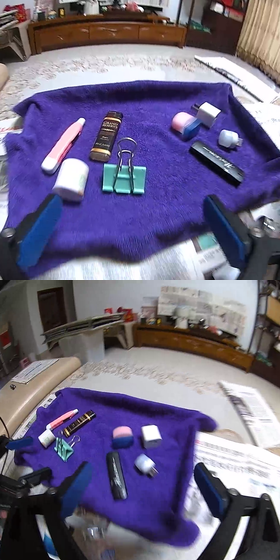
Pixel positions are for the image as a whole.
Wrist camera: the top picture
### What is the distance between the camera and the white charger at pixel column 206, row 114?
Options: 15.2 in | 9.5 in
9.5 in

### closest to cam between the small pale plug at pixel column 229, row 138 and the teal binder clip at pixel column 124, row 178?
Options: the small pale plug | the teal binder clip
the teal binder clip

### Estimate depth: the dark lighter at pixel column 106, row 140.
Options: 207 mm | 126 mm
207 mm

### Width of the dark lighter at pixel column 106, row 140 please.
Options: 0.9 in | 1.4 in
0.9 in

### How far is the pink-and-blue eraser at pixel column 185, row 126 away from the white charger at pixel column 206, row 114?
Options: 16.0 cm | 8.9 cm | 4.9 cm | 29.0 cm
4.9 cm

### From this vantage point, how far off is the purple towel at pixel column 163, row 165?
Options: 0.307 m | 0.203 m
0.203 m

